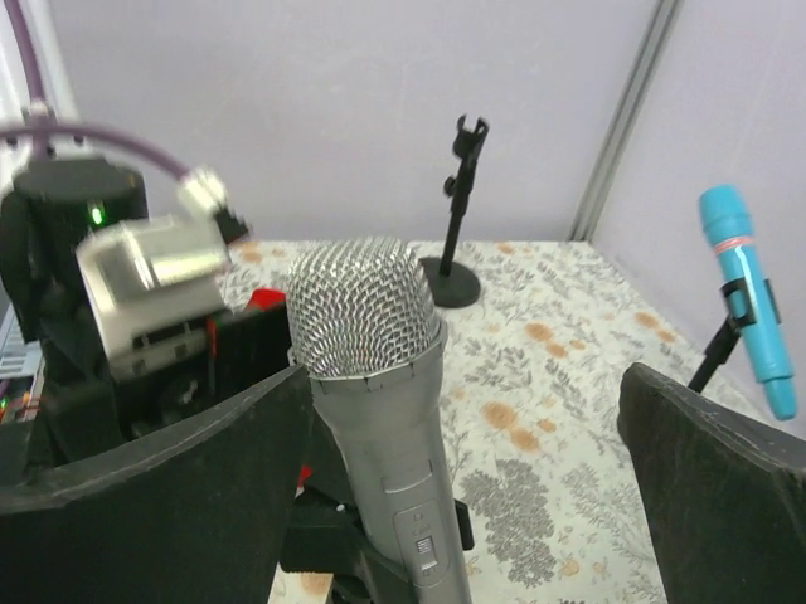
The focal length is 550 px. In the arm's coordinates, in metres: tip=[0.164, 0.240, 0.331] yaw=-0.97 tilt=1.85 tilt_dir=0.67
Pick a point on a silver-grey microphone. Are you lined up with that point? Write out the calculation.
Silver-grey microphone: pixel (368, 327)
Spot straight below the gripper: (422, 533)
Error right in the image ≈ -0.028 m
Error up in the image ≈ 0.008 m
Image right, in the arm's axes = (cos(yaw), sin(yaw)) = (cos(-0.97), sin(-0.97)) = (0.565, -0.825)
Image up, in the arm's axes = (-sin(yaw), cos(yaw)) = (0.825, 0.565)
Move = error right × image right + error up × image up = -0.028 × (0.565, -0.825) + 0.008 × (0.825, 0.565) = (-0.009, 0.028) m
Target = tip + move = (0.164, 0.240) + (-0.009, 0.028) = (0.155, 0.268) m
Length of the move = √((-0.009)² + 0.028²) = 0.029 m
Lined up (within 0.02 m)? 0.029 ≥ 0.02, so no
